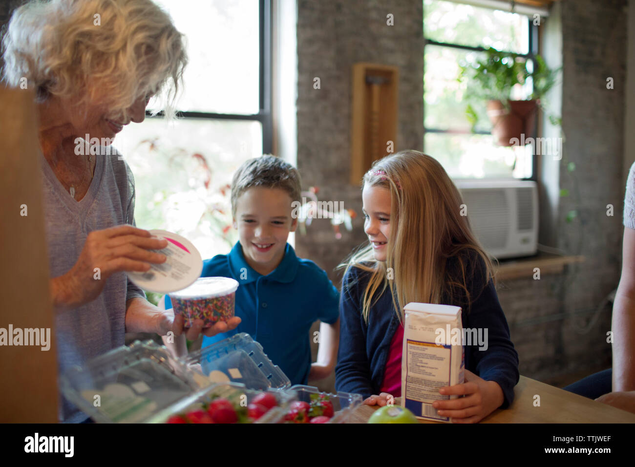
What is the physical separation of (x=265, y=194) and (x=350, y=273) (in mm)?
379

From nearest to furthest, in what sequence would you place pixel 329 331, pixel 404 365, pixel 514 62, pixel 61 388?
pixel 61 388 < pixel 404 365 < pixel 329 331 < pixel 514 62

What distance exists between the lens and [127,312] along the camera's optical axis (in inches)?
51.9

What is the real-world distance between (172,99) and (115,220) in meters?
0.34

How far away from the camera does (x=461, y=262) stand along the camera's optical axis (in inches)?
57.4

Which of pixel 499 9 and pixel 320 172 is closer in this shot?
pixel 320 172

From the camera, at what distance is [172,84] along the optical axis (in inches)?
46.1

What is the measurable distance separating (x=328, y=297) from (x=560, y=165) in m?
2.65

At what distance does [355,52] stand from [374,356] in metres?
1.89

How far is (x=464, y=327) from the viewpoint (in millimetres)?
1373

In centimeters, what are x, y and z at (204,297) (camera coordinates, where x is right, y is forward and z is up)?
(-23, 103, -13)

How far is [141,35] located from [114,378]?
2.15ft

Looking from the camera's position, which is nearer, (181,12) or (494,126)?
(181,12)

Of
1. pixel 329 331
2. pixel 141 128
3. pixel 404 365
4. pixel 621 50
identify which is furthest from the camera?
pixel 621 50

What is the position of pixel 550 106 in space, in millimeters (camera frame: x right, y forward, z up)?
(1700, 3676, 926)

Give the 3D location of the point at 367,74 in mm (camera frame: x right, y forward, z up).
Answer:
(269, 2727, 864)

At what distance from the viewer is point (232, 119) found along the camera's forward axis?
2.67 metres

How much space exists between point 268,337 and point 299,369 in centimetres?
17

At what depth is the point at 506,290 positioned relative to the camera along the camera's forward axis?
3.40 metres

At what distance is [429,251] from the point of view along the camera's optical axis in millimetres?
1460

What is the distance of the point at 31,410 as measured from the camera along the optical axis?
701mm

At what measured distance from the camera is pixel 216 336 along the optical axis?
1.64 meters
